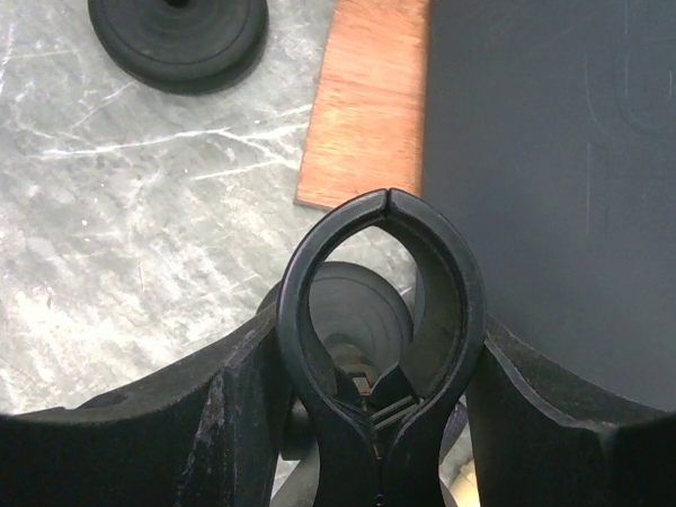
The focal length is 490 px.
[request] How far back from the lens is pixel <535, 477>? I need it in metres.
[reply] About 0.065 m
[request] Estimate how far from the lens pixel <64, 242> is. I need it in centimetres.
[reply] About 32.0 cm
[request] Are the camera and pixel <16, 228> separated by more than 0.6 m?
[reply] No
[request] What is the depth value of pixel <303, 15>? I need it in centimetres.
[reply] About 35.4 cm
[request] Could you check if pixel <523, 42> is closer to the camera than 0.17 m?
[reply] No
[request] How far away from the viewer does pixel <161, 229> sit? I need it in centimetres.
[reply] About 32.9 cm
